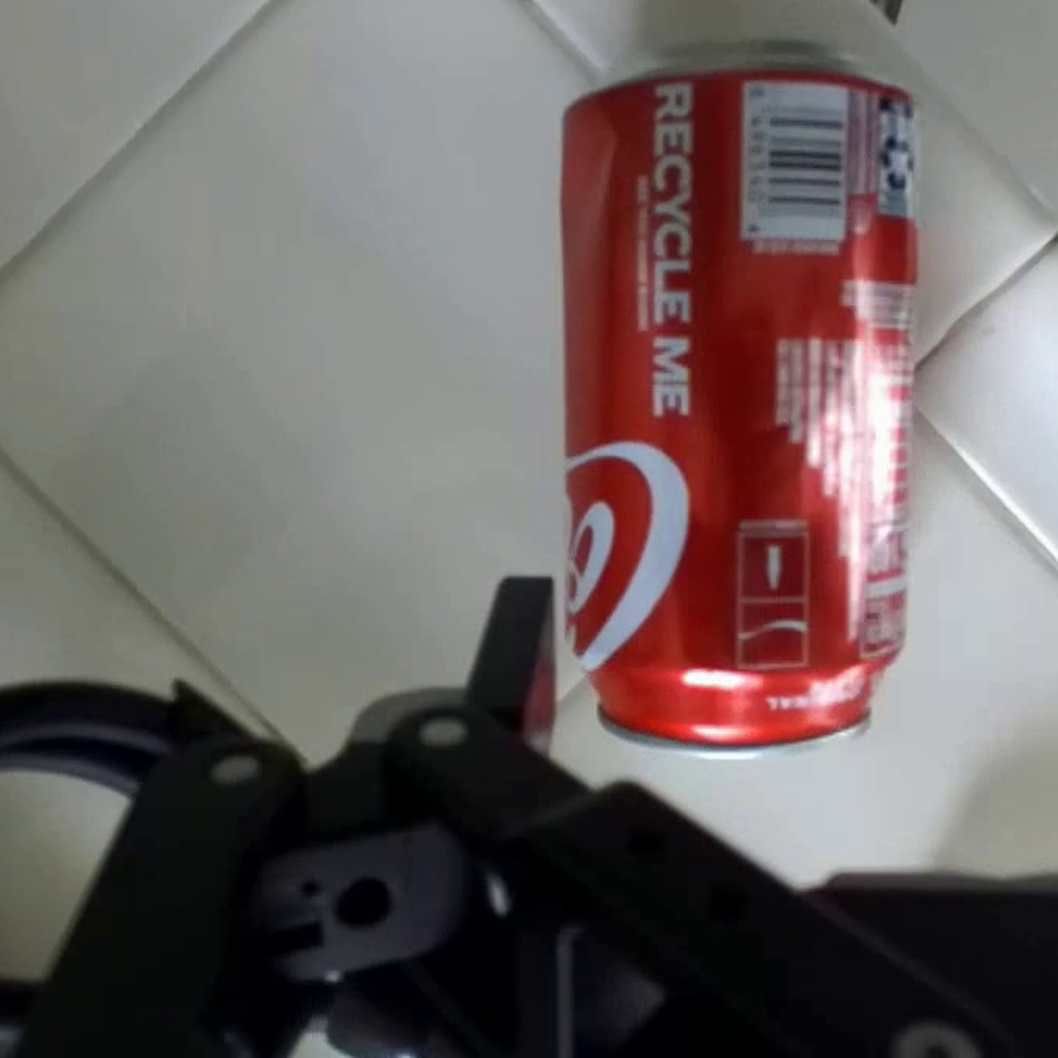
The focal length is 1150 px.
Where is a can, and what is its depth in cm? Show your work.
Pixel: (740, 402)
Edges: (739, 66), (739, 748)
Span in the image = 748 - 66 = 682 px
Real span ≈ 11.4 cm
Depth = focal length × real span / span in the image = 1150 × 11.4 / 682 = 19.2 cm
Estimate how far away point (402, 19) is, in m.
0.25
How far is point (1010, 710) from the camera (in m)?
0.26
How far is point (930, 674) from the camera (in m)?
0.26
